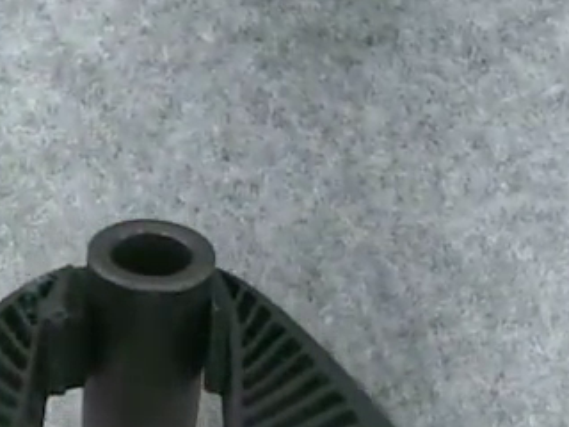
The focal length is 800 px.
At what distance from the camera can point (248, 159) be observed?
0.251 m

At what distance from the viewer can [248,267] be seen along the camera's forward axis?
0.824ft

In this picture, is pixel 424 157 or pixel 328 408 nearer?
pixel 328 408

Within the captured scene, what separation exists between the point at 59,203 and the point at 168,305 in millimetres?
142

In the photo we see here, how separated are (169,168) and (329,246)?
56mm

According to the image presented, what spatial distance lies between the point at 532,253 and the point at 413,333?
0.145 ft

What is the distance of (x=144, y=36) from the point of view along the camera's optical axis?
247 mm

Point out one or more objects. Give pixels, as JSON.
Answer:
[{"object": "held sleeve", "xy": [144, 402]}]

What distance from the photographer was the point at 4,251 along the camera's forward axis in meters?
0.244

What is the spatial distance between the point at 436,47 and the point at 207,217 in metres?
0.089

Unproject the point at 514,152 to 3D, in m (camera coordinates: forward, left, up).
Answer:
(0.258, -0.071, 0.019)

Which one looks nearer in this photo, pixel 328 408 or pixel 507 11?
pixel 328 408

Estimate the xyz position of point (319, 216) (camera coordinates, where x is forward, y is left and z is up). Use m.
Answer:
(0.253, -0.011, -0.001)

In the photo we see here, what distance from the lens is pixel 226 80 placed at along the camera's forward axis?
0.250m

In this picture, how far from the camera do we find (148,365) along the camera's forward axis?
0.120 m

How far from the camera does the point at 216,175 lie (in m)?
0.250

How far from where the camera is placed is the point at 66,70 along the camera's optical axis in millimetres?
245
